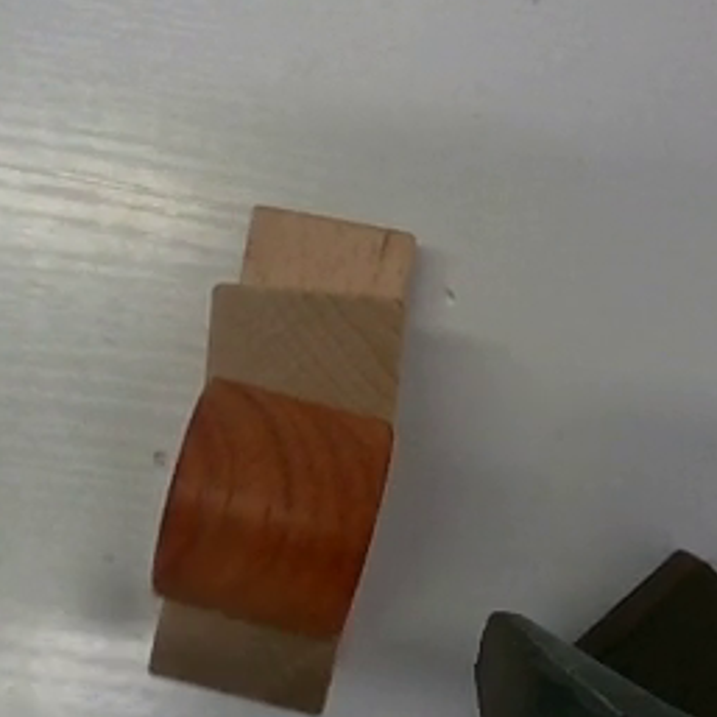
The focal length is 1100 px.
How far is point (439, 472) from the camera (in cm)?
21.5
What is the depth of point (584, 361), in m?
0.210
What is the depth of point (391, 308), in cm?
17.0
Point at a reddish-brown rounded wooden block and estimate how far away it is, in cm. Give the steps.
Location: (274, 495)
Endpoints: (243, 617), (300, 401)
Span in pixels = sqrt((300 - 243)^2 + (617 - 401)^2) = 223 px
True span: about 3.4 cm
Depth = focal length * true span / span in pixels = 1100 * 3.4 / 223 = 16.8 cm
